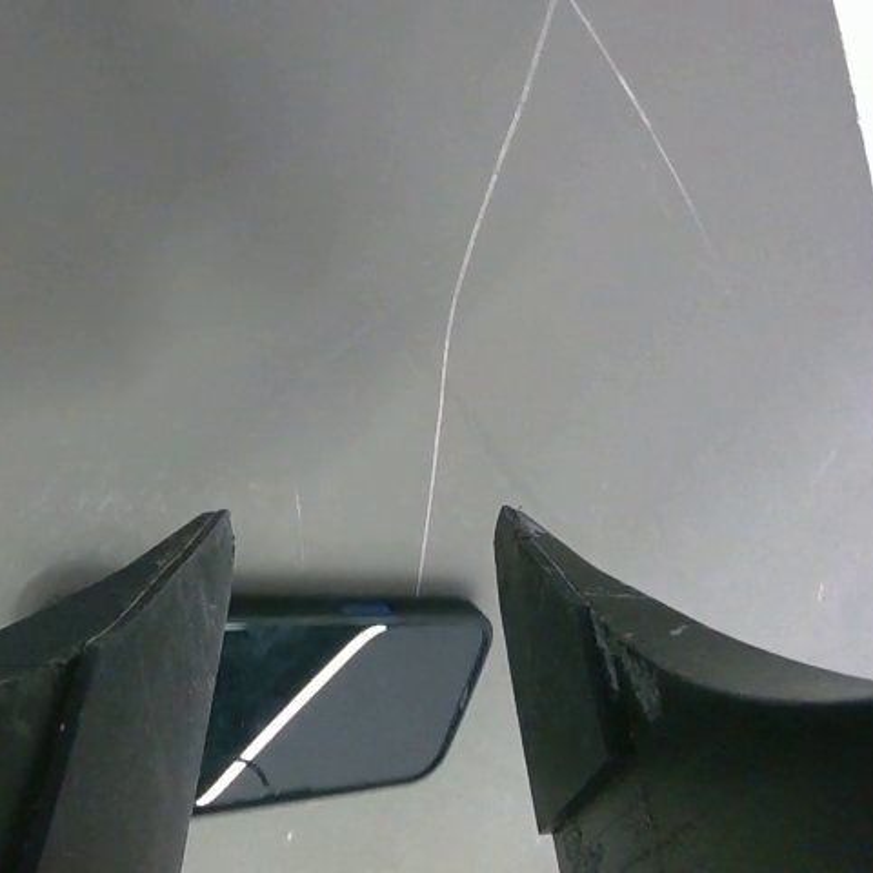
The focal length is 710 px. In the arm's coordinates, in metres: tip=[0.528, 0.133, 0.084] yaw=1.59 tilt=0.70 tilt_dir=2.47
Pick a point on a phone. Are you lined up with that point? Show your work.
Phone: pixel (341, 695)
Where the gripper would land, going straight down: (266, 444)
Error right in the image ≈ 0.018 m
Error up in the image ≈ -0.087 m
Image right, in the arm's axes = (cos(yaw), sin(yaw)) = (cos(1.59), sin(1.59)) = (-0.019, 1.000)
Image up, in the arm's axes = (-sin(yaw), cos(yaw)) = (-1.000, -0.019)
Move = error right * image right + error up * image up = 0.018 * (-0.019, 1.000) + (-0.087) * (-1.000, -0.019) = (0.087, 0.020) m
Target = tip + move = (0.528, 0.133) + (0.087, 0.020) = (0.615, 0.153) m
Distance to move = sqrt(0.087^2 + 0.020^2) = 0.089 m
Lined up (within 0.02 m)? 0.089 >= 0.02, so no
